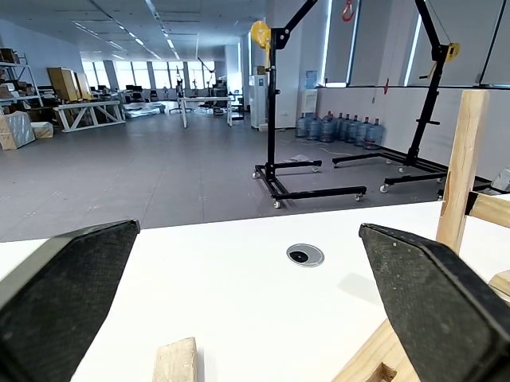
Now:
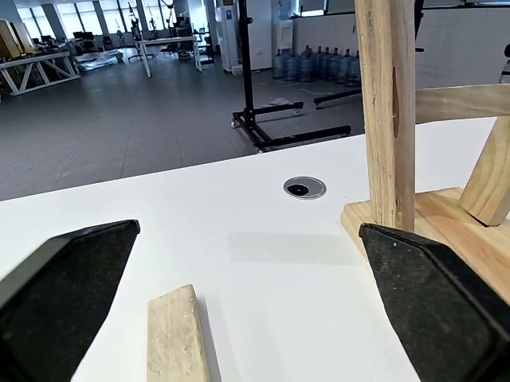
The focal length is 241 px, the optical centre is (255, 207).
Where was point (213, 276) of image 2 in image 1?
[213, 331]
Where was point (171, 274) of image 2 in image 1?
[179, 324]
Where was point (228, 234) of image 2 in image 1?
[232, 292]
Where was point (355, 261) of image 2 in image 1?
[340, 334]
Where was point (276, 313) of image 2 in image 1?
[262, 375]
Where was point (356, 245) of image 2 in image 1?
[343, 318]
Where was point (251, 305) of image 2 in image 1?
[242, 364]
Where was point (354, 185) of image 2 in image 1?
[350, 258]
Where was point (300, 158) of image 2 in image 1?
[305, 226]
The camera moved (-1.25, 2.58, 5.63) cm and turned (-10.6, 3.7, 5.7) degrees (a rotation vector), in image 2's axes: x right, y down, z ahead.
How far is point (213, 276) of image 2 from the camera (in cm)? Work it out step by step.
In image 1: (213, 331)
Lens distortion: small
Without the rotation = (213, 331) rotated by (10.6, -3.7, -5.7) degrees = (210, 284)
Parallax in y = 284 - 276 = 8 px, too small to triangulate
Estimated depth: about 24.5 cm
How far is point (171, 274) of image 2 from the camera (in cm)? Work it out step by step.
In image 1: (179, 324)
Lens distortion: small
Without the rotation = (179, 324) rotated by (10.6, -3.7, -5.7) degrees = (177, 282)
Parallax in y = 282 - 274 = 8 px, too small to triangulate
Estimated depth: about 25.2 cm
